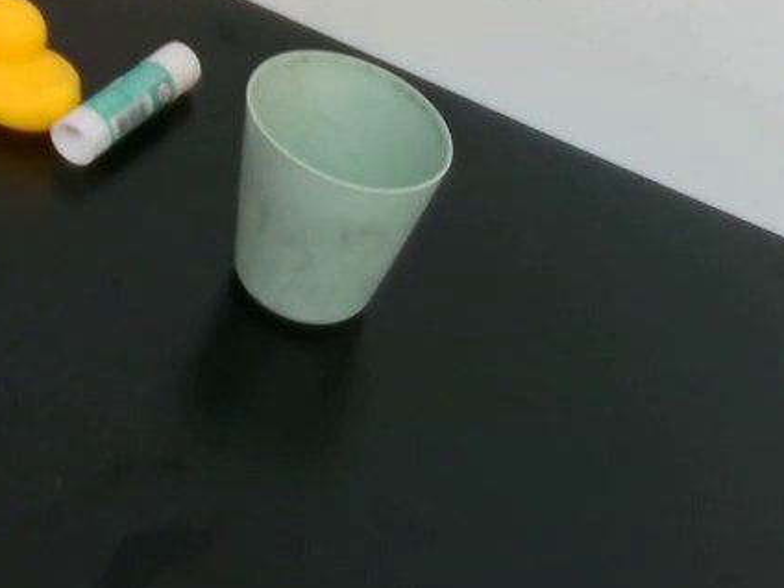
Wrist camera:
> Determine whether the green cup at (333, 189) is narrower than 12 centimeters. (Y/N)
Y.
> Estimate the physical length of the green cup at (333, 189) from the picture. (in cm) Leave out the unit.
10.6
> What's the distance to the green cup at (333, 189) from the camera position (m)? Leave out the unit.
0.396
